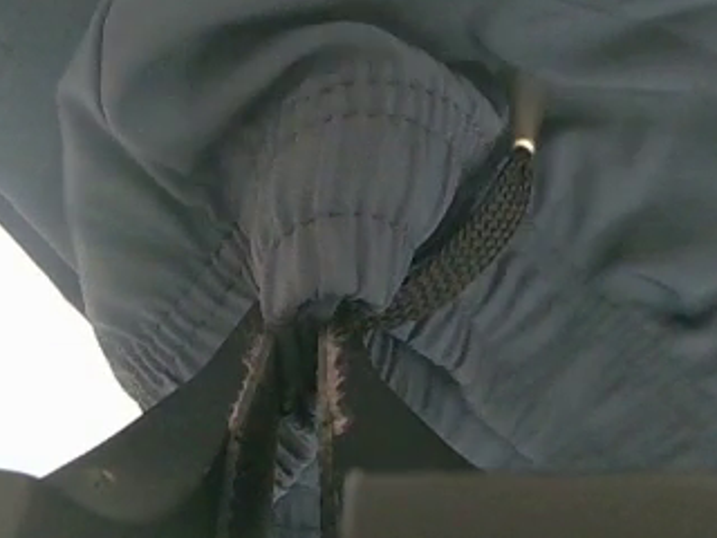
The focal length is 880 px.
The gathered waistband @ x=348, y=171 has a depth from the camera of 0.151 meters.
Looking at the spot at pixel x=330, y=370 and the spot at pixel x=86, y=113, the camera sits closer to the spot at pixel x=330, y=370.
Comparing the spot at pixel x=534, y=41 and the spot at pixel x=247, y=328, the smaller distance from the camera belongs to the spot at pixel x=247, y=328.
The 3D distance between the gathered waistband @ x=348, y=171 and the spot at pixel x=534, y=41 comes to 0.055 meters.
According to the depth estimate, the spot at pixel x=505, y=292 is 0.192 meters from the camera.
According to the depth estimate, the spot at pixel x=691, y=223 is 0.200 meters from the camera.
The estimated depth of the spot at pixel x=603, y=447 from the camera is 0.211 meters.
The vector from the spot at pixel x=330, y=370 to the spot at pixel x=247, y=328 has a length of 0.023 meters.
